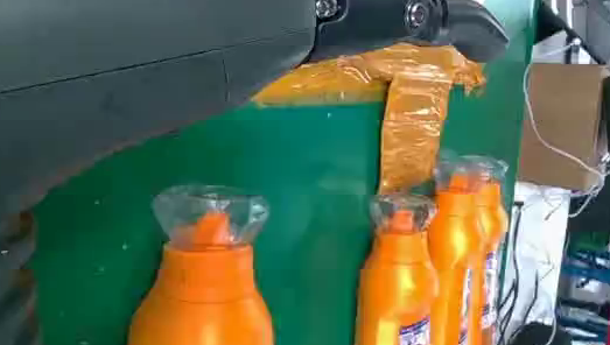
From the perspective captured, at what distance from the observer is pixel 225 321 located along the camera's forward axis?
27.3 cm

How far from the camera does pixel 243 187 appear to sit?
0.346m

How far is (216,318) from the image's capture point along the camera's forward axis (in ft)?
0.891

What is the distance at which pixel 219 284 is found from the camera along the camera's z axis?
0.899 ft

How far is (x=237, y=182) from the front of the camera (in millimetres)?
342

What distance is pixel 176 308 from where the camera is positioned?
273 millimetres

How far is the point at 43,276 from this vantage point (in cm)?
26.0

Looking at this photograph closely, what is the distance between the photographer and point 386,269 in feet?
1.427

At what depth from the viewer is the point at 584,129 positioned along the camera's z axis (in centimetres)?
69.4
